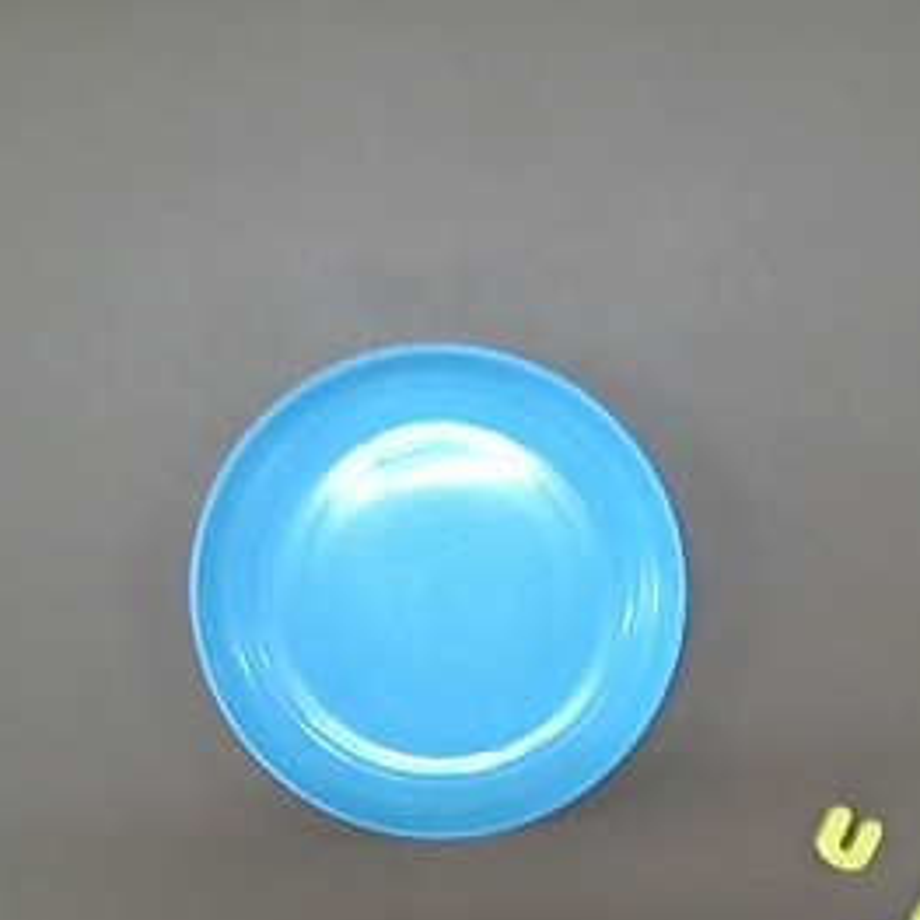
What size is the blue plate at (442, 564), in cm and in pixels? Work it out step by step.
Real size ≈ 19.8 cm
Edge pixels: (437, 348), (437, 837)
Size in pixels = 837 − 348 = 489 px
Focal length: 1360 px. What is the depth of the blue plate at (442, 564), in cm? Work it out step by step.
Distance from the camera = focal length × real size / size in pixels = 1360 × 19.8 / 489 = 55.1 cm
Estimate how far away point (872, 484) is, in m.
0.566
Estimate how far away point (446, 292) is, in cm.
56.0
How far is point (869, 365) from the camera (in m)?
0.563
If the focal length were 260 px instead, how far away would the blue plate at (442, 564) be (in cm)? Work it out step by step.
Distance from the camera = focal length × real size / size in pixels = 260 × 19.8 / 489 = 10.5 cm
